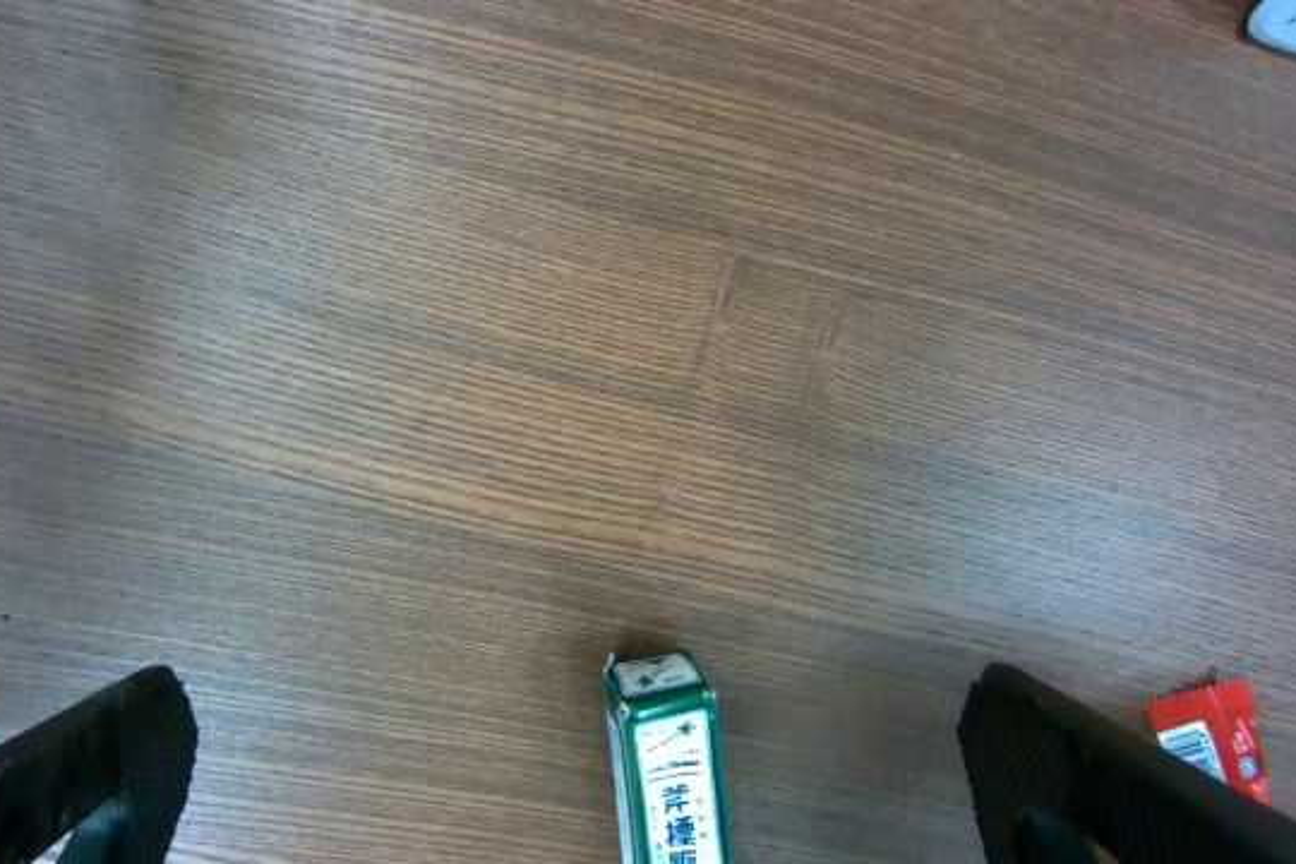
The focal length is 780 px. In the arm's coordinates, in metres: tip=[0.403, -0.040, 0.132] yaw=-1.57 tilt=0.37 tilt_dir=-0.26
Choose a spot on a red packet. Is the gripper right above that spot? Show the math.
Red packet: at (1208, 716)
Where the gripper would land: (532, 498)
Error right in the picture ≈ 0.238 m
Error up in the picture ≈ -0.081 m
Picture right, in the arm's axes = (cos(yaw), sin(yaw)) = (cos(-1.57), sin(-1.57)) = (0.001, -1.000)
Picture up, in the arm's axes = (-sin(yaw), cos(yaw)) = (1.000, 0.001)
Move = error right × picture right + error up × picture up = 0.238 × (0.001, -1.000) + (-0.081) × (1.000, 0.001) = (-0.081, -0.238) m
Goal = tip + move = (0.403, -0.040) + (-0.081, -0.238) = (0.322, -0.278) m
Distance to move = √((-0.081)² + (-0.238)²) = 0.251 m
Lined up (within 0.02 m)? 0.251 ≥ 0.02, so no
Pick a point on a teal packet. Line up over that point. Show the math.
Teal packet: at (663, 704)
Where the gripper would land: (532, 498)
Error right in the picture ≈ 0.037 m
Error up in the picture ≈ -0.056 m
Picture right, in the arm's axes = (cos(yaw), sin(yaw)) = (cos(-1.57), sin(-1.57)) = (0.001, -1.000)
Picture up, in the arm's axes = (-sin(yaw), cos(yaw)) = (1.000, 0.001)
Move = error right × picture right + error up × picture up = 0.037 × (0.001, -1.000) + (-0.056) × (1.000, 0.001) = (-0.056, -0.037) m
Goal = tip + move = (0.403, -0.040) + (-0.056, -0.037) = (0.347, -0.077) m
Distance to move = √((-0.056)² + (-0.037)²) = 0.067 m
Lined up before the move (within 0.02 m)? 0.067 ≥ 0.02, so no
